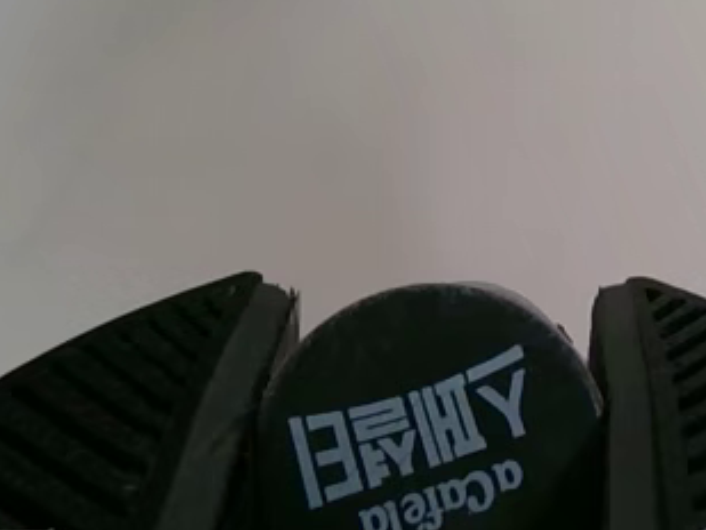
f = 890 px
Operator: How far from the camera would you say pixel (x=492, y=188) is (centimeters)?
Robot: 32.5
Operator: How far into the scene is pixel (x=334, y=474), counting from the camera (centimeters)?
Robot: 9.9
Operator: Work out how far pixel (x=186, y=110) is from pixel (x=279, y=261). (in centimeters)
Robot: 7.3
